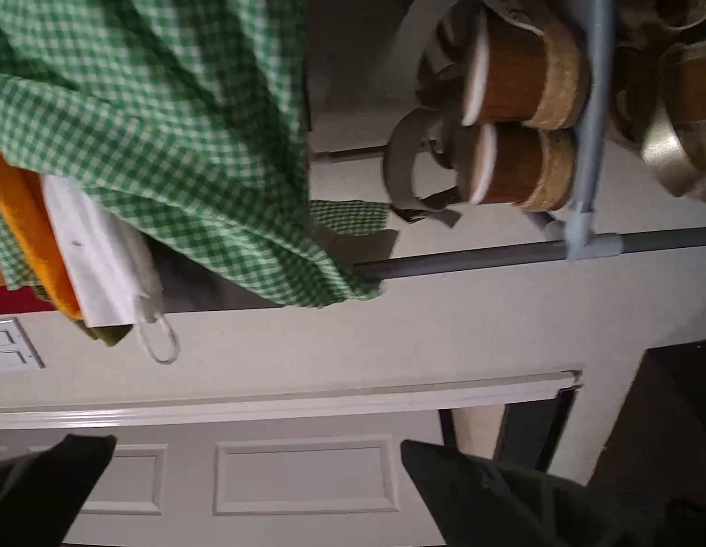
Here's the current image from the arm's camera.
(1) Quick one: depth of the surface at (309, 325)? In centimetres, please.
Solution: 68.2 cm
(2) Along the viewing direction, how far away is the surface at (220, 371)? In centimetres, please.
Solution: 71.7 cm
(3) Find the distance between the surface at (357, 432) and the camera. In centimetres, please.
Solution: 148.5 cm
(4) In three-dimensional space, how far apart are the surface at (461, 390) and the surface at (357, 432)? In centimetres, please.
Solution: 81.6 cm
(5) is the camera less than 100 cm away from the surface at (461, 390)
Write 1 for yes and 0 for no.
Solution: 1
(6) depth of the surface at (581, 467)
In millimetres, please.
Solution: 900 mm
